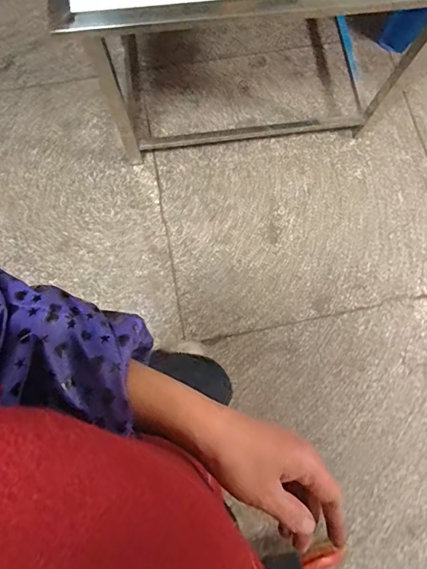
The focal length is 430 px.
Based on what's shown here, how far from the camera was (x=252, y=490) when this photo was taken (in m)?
0.322

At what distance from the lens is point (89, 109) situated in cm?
137.5

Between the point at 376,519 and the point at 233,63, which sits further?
the point at 233,63

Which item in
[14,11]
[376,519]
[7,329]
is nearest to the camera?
[7,329]

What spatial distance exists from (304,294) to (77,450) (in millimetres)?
1174

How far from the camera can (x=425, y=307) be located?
52.28 inches

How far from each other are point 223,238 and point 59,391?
3.482ft

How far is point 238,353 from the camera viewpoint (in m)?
1.298

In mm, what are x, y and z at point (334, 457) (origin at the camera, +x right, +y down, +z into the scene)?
(327, 448, 1279)

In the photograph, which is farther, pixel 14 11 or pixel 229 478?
pixel 14 11

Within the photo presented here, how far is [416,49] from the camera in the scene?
3.103 feet

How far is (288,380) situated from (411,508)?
1.443 ft

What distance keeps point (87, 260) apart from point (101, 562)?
119.9 cm

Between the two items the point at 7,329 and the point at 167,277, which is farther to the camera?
the point at 167,277

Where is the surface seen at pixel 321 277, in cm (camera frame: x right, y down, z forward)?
(32.9, -3.6, 133.3)

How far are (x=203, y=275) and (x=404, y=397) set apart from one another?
0.663 meters

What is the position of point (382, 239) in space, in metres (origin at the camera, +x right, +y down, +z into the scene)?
(0.530, -0.153, 1.356)

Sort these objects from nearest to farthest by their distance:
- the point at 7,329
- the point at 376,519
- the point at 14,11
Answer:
1. the point at 7,329
2. the point at 376,519
3. the point at 14,11

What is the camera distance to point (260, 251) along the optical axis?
134.0 cm

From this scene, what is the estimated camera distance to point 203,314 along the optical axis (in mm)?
1312

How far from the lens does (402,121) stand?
4.654 ft

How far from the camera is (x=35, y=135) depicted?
136.4 cm

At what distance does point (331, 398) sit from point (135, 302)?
620 millimetres
